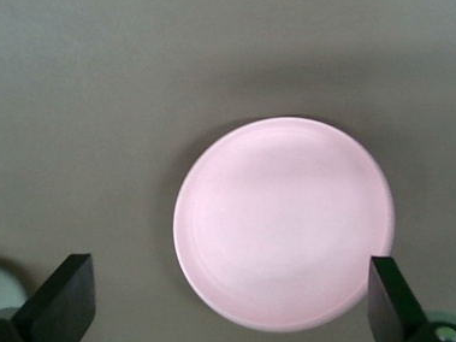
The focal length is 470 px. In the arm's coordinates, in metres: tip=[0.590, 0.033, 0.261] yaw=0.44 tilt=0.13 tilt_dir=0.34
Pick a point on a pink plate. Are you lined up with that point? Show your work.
Pink plate: pixel (284, 223)
Spot straight below the gripper: (213, 150)
Offset right in the picture ≈ 0.065 m
Offset up in the picture ≈ -0.075 m
Picture right, in the arm's axes = (cos(yaw), sin(yaw)) = (cos(0.44), sin(0.44)) = (0.905, 0.426)
Picture up, in the arm's axes = (-sin(yaw), cos(yaw)) = (-0.426, 0.905)
Move = offset right × picture right + offset up × picture up = 0.065 × (0.905, 0.426) + (-0.075) × (-0.426, 0.905) = (0.091, -0.040) m
New position = tip + move = (0.590, 0.033) + (0.091, -0.040) = (0.681, -0.007) m
Length of the move = √(0.091² + (-0.040)²) = 0.099 m
Lined up (within 0.02 m)? 0.099 ≥ 0.02, so no
